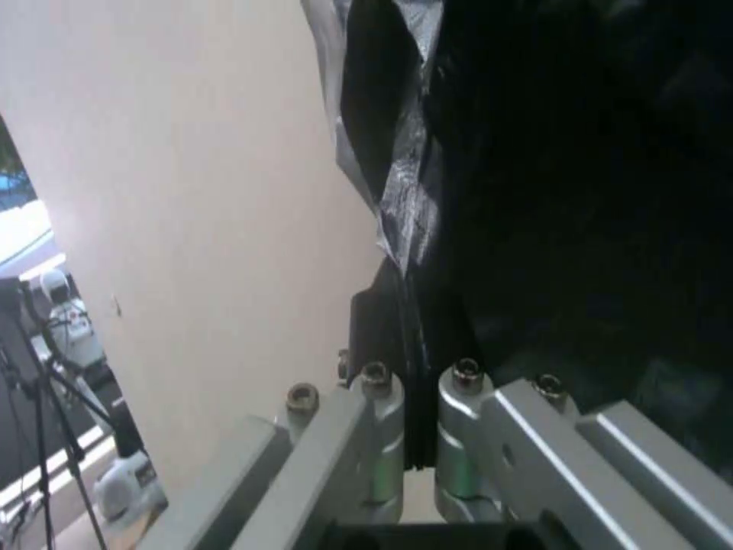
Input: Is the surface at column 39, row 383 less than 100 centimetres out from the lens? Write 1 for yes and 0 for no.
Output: 0
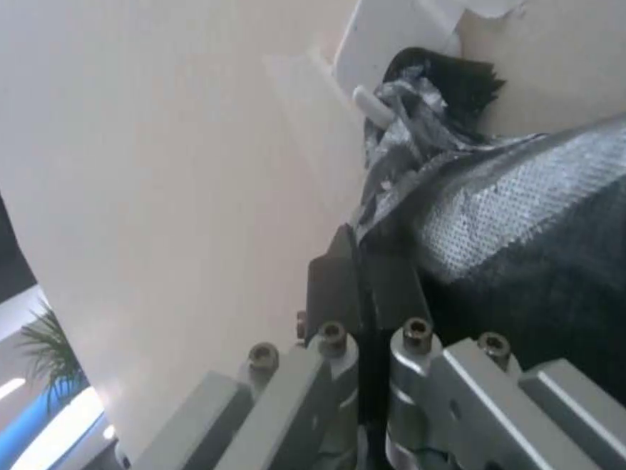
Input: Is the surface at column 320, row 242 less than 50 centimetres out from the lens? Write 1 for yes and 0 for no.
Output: 1
